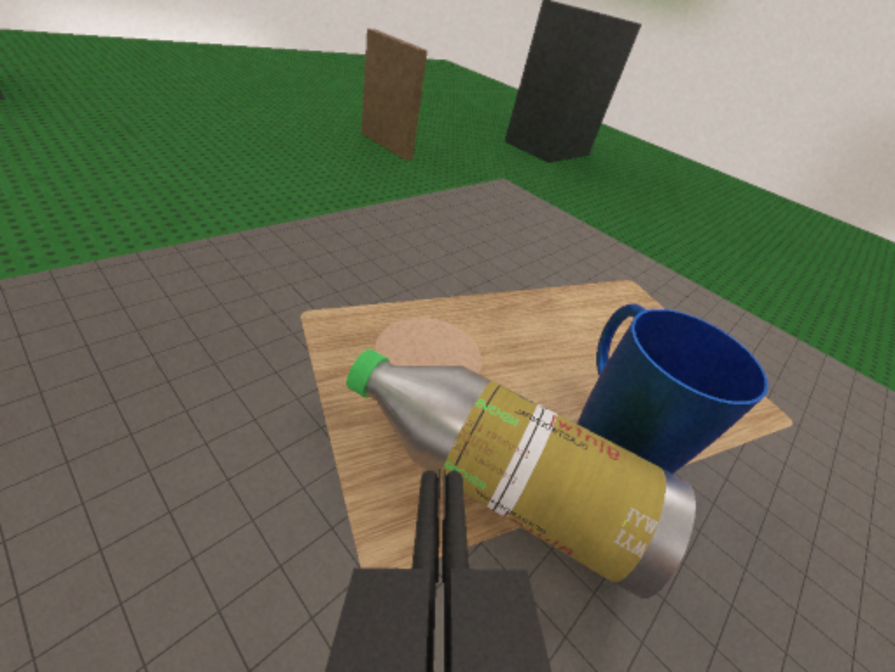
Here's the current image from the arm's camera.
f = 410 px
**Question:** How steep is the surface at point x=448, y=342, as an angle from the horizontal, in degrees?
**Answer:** 0 deg

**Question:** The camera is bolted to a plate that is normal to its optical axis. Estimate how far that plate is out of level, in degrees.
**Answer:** 49 deg

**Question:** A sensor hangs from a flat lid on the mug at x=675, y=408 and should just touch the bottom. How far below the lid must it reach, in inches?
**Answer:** 3.8 inches

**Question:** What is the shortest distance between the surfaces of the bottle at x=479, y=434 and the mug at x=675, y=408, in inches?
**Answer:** 0.3 inches

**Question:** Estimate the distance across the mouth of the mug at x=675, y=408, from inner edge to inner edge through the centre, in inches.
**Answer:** 3.0 inches

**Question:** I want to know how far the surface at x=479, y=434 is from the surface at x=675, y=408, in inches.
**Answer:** 4.3 inches

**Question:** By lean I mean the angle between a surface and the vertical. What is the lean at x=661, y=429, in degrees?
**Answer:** 2 deg

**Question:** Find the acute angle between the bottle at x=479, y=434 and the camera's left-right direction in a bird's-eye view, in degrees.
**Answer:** 28 deg

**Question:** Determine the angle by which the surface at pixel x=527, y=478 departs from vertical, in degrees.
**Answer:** 39 deg

